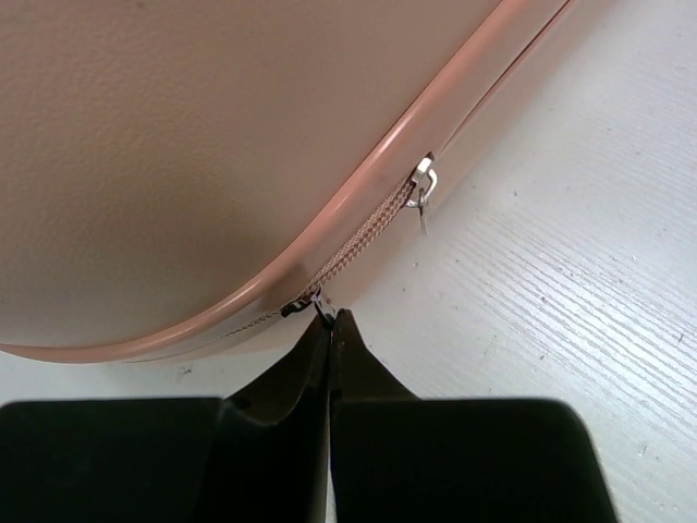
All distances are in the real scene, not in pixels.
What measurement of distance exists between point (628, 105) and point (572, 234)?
0.08 meters

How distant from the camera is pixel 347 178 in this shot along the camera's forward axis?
5.18 inches

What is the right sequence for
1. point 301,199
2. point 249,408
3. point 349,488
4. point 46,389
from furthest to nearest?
point 46,389
point 301,199
point 249,408
point 349,488

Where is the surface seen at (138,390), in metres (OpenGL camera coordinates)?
(-0.122, -0.072, -0.246)

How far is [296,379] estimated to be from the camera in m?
0.09

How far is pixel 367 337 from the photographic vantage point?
0.734 feet

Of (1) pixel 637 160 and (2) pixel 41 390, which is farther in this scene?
(2) pixel 41 390

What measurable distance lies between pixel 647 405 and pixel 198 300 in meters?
0.19

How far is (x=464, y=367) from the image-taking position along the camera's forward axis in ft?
0.69

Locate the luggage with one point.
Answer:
[219, 143]

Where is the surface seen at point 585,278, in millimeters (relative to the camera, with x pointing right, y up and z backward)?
(113, -7, -206)

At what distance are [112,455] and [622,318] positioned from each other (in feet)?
0.72

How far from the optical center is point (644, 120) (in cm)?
21.8

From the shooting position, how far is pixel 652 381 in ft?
0.62

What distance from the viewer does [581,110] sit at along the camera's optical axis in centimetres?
22.7

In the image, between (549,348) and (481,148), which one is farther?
(481,148)

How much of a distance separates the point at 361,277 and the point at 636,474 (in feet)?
0.50

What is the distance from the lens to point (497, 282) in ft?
0.71
